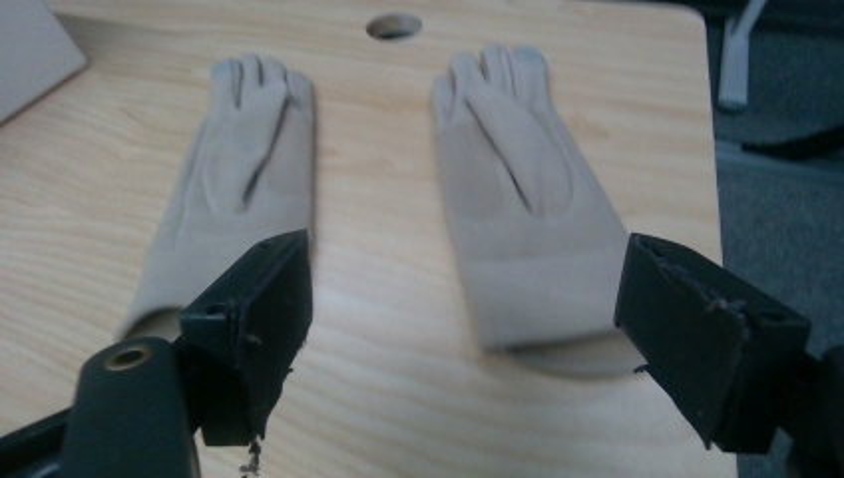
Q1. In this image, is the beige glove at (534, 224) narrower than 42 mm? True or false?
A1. false

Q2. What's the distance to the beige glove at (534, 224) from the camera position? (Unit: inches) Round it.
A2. ~9 in

